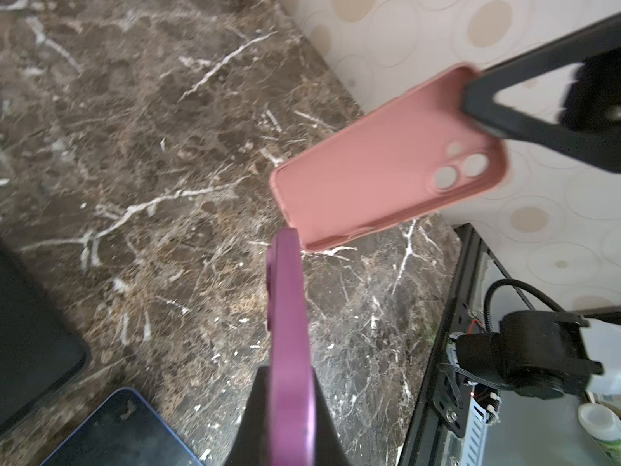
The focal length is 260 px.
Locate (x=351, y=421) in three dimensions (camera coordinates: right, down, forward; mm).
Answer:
(44, 197, 298)

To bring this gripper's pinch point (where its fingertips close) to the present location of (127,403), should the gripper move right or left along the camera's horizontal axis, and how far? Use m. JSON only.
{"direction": "left", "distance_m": 0.128}

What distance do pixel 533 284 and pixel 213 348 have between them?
718 millimetres

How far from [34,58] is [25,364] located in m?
0.268

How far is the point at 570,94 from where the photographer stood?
0.535ft

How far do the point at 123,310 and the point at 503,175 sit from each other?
29.5 cm

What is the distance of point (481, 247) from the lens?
0.629 meters

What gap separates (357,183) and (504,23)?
0.464 meters

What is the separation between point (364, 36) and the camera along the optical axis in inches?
21.63

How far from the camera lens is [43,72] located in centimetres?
23.1

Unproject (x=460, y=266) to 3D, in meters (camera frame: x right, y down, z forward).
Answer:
(0.290, 0.062, 0.549)

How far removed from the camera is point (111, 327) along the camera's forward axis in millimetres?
199

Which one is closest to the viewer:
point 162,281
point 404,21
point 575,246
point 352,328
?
point 162,281

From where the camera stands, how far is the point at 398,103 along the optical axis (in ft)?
0.557

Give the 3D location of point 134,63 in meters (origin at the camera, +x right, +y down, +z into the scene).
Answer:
(-0.212, -0.190, 0.291)

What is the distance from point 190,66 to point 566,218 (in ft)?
2.308

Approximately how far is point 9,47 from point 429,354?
1.985 ft

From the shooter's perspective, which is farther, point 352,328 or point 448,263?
point 448,263

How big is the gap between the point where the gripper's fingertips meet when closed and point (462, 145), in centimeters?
16.7

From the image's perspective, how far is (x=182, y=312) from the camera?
0.234m

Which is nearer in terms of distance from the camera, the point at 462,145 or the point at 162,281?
the point at 462,145

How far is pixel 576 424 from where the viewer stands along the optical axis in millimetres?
581

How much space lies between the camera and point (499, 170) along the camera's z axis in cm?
17.4

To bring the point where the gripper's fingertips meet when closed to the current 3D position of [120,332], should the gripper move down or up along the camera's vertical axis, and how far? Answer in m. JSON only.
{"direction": "down", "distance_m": 0.027}

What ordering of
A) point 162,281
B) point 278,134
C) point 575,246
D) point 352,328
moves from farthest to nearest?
point 575,246, point 278,134, point 352,328, point 162,281

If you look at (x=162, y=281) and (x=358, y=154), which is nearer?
(x=358, y=154)

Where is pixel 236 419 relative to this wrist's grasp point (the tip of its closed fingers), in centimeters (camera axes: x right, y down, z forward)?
(-5.7, 10.8, 13.8)
